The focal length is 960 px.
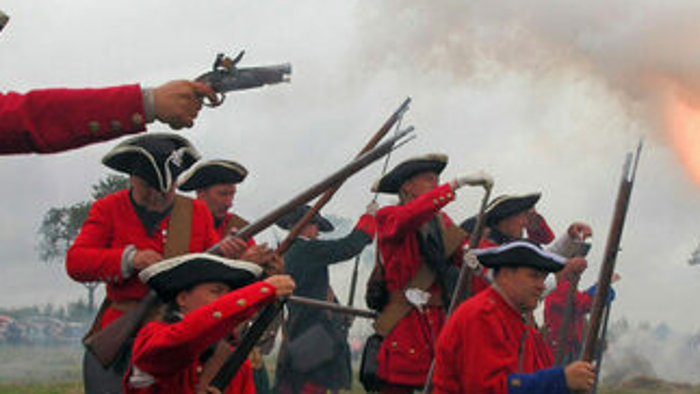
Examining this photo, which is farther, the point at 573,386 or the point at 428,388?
the point at 428,388

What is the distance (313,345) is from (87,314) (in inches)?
2140

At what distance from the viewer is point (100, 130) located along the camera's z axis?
3.26 metres

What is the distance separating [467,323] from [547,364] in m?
0.79

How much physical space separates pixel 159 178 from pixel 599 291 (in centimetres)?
283

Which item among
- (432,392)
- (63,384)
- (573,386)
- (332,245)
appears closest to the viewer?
(573,386)

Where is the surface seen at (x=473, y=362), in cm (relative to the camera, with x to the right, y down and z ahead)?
(72, 97, 556)

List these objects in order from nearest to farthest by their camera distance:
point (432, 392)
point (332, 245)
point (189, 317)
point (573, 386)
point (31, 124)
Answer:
point (31, 124), point (189, 317), point (573, 386), point (432, 392), point (332, 245)

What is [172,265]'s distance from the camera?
14.3ft

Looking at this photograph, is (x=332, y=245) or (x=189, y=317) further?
(x=332, y=245)

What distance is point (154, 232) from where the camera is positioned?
6210mm

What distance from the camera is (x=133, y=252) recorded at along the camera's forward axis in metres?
5.77

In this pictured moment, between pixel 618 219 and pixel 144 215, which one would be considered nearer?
pixel 618 219

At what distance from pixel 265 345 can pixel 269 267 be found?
168 cm

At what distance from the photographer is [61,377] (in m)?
22.0

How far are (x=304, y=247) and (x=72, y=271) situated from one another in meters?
4.60

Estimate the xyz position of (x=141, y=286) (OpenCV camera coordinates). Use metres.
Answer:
(-1.27, 0.55, 5.82)

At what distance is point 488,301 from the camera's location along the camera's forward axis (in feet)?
19.0

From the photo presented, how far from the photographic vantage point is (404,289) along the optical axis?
7.30 m

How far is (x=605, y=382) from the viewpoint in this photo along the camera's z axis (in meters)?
23.9

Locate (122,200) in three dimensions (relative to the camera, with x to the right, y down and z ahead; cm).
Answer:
(-149, 2, 626)

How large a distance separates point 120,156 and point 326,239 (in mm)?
4409

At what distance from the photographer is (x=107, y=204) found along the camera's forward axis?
6.26m
